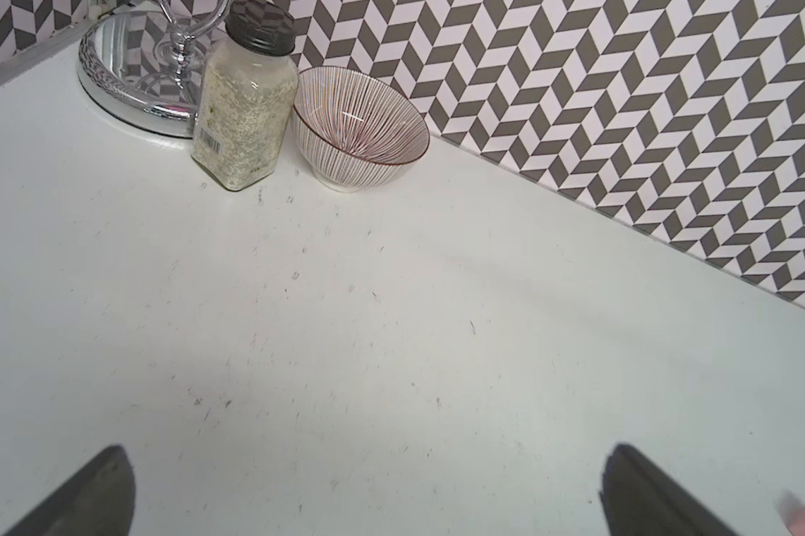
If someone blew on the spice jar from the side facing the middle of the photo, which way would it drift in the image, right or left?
left
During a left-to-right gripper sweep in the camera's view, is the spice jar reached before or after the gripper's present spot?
before
